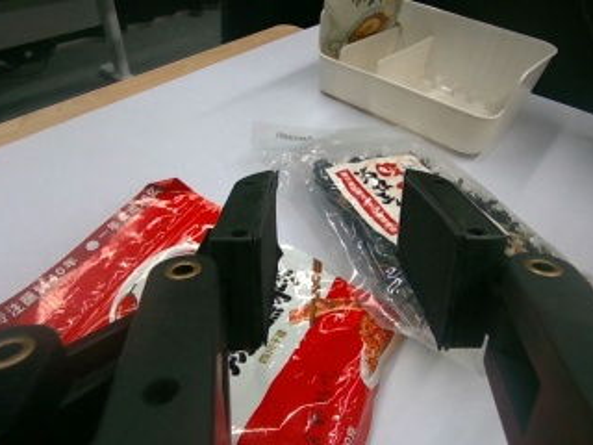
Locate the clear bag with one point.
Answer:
(365, 180)

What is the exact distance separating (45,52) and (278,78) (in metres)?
1.94

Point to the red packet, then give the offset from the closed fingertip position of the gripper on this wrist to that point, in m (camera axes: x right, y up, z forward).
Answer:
(108, 269), offset (-0.130, -0.035, 0.156)

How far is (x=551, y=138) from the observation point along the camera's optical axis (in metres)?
0.46

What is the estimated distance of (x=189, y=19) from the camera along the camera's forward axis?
2.53m

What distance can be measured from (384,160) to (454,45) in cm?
23.1

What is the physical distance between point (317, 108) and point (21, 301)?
35.0 cm

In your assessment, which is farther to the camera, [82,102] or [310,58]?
[310,58]

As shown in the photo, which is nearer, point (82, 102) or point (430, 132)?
point (430, 132)

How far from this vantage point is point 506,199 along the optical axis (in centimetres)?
37.2

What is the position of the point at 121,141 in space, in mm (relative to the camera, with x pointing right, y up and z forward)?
(-171, 79, 399)

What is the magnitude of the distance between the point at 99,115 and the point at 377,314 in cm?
36.0

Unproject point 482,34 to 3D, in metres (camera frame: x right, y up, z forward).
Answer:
(0.217, 0.219, 0.457)

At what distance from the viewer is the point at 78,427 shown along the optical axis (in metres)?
0.06

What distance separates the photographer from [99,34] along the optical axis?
2050 millimetres

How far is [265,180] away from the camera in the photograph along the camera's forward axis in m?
0.11

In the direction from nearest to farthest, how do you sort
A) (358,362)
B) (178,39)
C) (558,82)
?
(358,362) → (558,82) → (178,39)

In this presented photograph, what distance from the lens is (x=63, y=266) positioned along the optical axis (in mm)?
258

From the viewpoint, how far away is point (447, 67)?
502 millimetres
